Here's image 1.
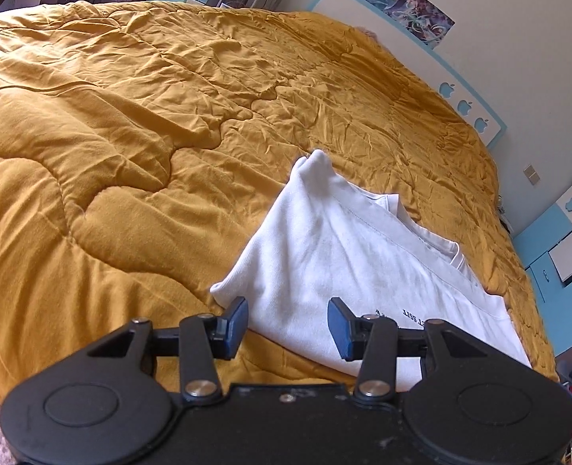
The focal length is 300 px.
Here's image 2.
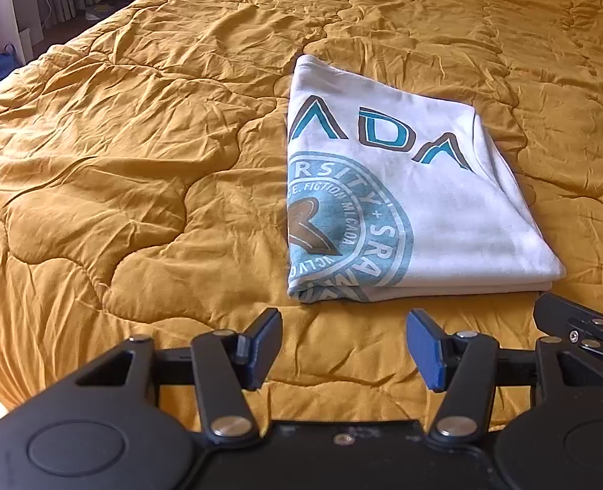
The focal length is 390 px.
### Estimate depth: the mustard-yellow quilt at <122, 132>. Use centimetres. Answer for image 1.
20.5 cm

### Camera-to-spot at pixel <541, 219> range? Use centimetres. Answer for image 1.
173.3 cm

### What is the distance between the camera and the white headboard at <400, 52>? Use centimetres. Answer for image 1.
154.7 cm

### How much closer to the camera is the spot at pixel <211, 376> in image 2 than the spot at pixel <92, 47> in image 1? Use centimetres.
20.6 cm

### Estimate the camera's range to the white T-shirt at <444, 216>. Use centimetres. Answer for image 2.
33.1 cm

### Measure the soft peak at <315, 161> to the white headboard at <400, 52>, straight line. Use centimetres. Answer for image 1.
174.3 cm

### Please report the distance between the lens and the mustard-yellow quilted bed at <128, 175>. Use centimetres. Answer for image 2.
33.8 cm

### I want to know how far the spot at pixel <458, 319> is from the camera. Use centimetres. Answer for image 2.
28.6 cm

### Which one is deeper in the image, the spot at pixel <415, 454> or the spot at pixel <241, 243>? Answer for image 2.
the spot at pixel <241, 243>

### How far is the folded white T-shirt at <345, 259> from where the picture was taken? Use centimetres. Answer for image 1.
26.7 cm

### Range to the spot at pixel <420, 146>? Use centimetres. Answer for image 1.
111.3 cm

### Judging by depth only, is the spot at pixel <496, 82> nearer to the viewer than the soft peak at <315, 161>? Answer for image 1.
no

